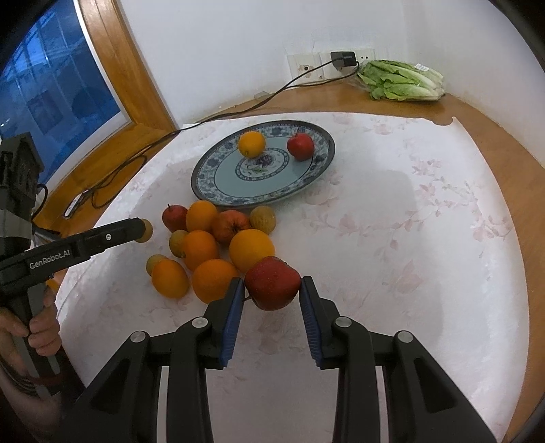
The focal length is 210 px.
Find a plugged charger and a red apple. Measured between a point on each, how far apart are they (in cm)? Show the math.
Plugged charger: pixel (344, 60), depth ≈ 35.8 cm
Red apple: pixel (273, 288), depth ≈ 10.5 cm
Difference across the image ≈ 46.8 cm
Depth difference = 35.8 − 10.5 = 25.3 cm
Straight-line distance = √(difference across the image² + depth difference²) = √(46.8² + 25.3²) = 53.2 cm
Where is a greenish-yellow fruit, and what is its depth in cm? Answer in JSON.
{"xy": [147, 231], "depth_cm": 17.0}
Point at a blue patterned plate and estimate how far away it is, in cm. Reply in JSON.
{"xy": [211, 186], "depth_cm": 23.9}
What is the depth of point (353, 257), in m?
0.15
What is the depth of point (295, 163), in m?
0.23
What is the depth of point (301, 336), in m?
0.13
